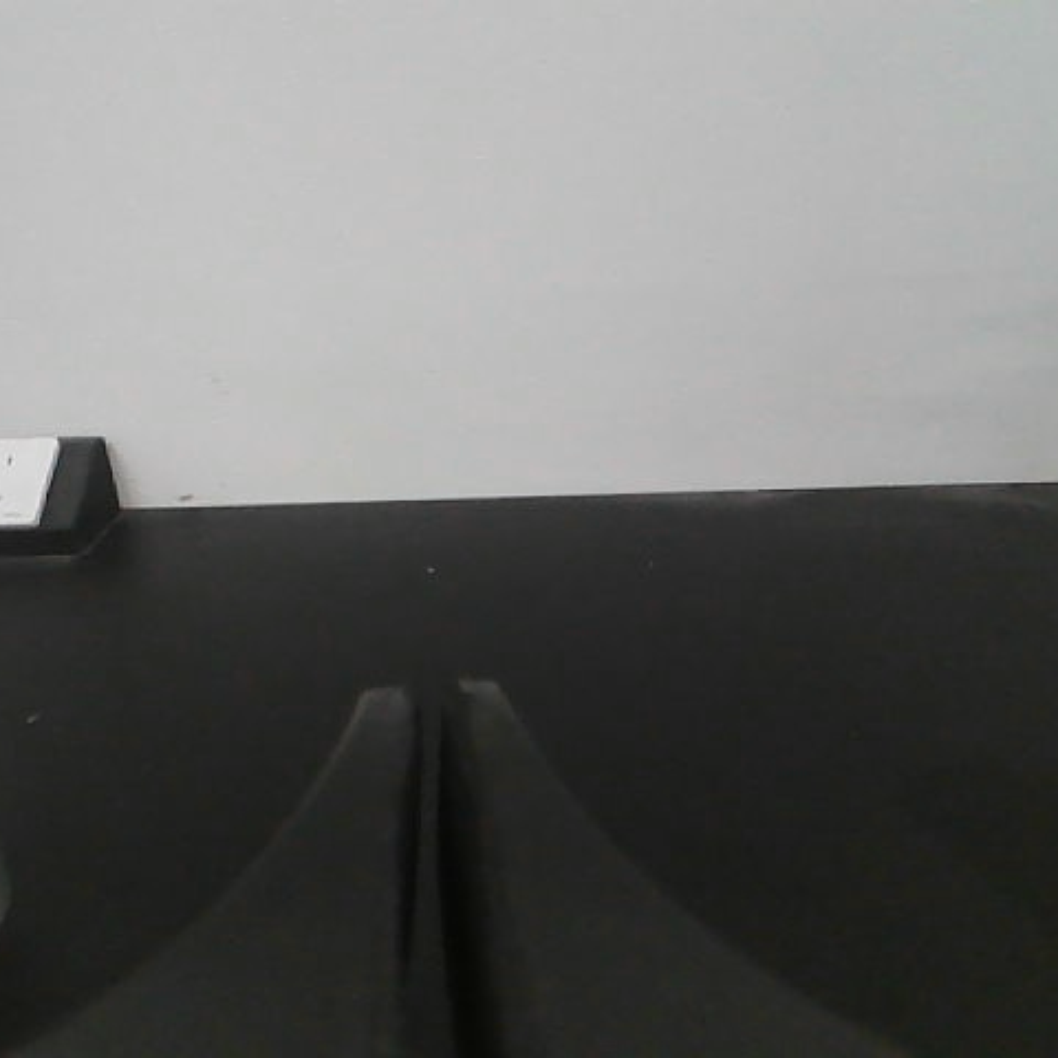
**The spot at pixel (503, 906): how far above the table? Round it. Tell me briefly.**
Relative to the table, the height of the spot at pixel (503, 906) is 31 centimetres.

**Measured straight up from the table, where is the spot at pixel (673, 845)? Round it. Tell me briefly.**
Measured up from the table, the spot at pixel (673, 845) is at 0 centimetres.

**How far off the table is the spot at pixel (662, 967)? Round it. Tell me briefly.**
Measured up from the table, the spot at pixel (662, 967) is at 31 centimetres.

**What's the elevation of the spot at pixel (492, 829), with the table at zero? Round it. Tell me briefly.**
The spot at pixel (492, 829) is 31 centimetres above the table.

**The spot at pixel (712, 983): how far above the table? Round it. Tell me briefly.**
Measured up from the table, the spot at pixel (712, 983) is at 31 centimetres.

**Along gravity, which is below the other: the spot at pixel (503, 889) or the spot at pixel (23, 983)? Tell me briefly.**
The one that's lower is the spot at pixel (23, 983).

